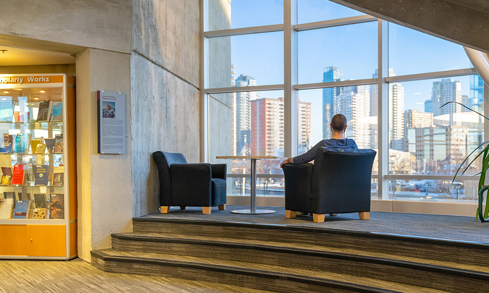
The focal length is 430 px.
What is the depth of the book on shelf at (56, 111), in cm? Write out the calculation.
Edges: (57, 102), (56, 121)
Physical size ~ 22.9 cm
Size in the image = sqrt((57 - 56)**2 + (121 - 102)**2) = 19 px
Distance = focal length * physical size / size in the image = 430 * 22.9 / 19 = 518.3 cm
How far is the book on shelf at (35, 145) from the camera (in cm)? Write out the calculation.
Edges: (35, 139), (35, 153)
Physical size ~ 17.9 cm
Size in the image = 153 - 139 = 14 px
Distance = focal length * physical size / size in the image = 430 * 17.9 / 14 = 549.8 cm
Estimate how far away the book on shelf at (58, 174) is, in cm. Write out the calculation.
Edges: (60, 165), (59, 185)
Physical size ~ 24.7 cm
Size in the image = sqrt((60 - 59)**2 + (185 - 165)**2) = 20 px
Distance = focal length * physical size / size in the image = 430 * 24.7 / 20 = 531.0 cm
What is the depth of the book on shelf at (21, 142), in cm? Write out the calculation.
Edges: (22, 133), (22, 153)
Physical size ~ 24.3 cm
Size in the image = 153 - 133 = 20 px
Distance = focal length * physical size / size in the image = 430 * 24.3 / 20 = 522.5 cm
